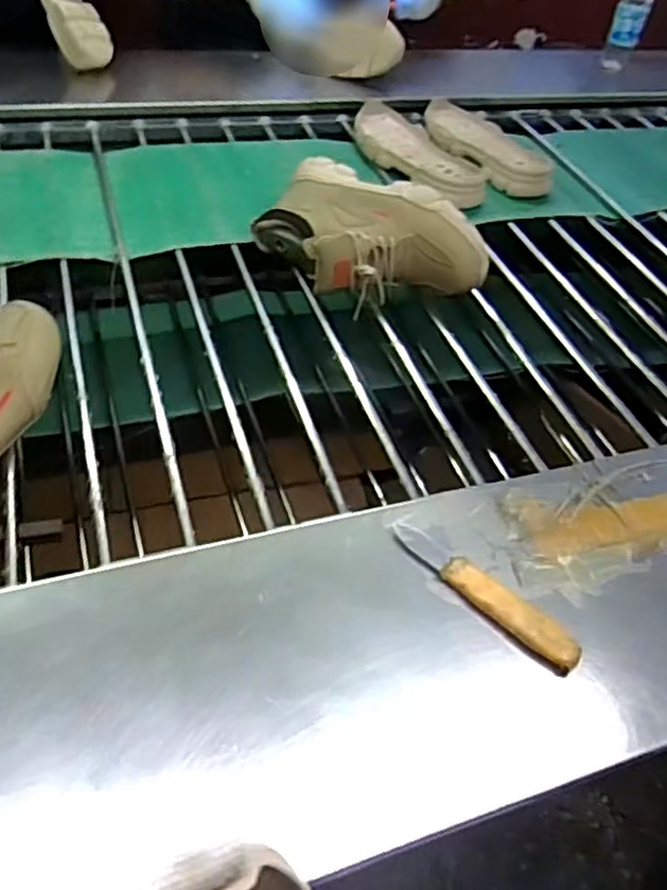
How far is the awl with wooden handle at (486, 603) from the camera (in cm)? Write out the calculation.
Edges: (392, 524), (578, 664)
Real size ≈ 17.6 cm
Size in pixels = √((578 − 392)² + (664 − 524)²) = 233 px
Focal length ≈ 710 px
Distance = focal length × real size ÷ size in pixels = 710 × 17.6 ÷ 233 = 53.6 cm
